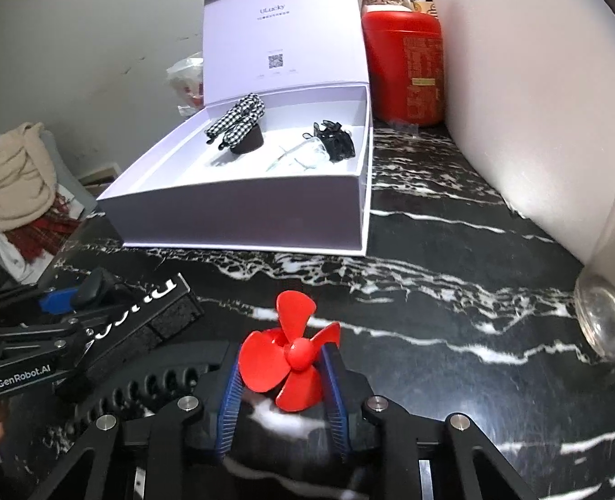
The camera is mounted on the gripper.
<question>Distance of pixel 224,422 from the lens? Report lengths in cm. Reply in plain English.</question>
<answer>Estimated at 6.8 cm.</answer>
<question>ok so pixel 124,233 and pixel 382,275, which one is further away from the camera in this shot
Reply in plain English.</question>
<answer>The more distant is pixel 124,233.</answer>
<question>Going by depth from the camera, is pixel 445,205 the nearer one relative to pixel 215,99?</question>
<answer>Yes.</answer>
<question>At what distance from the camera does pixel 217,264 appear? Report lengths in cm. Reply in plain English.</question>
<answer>19.4 cm from the camera.</answer>
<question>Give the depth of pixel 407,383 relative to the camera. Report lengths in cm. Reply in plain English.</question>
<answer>Its depth is about 11.7 cm.</answer>
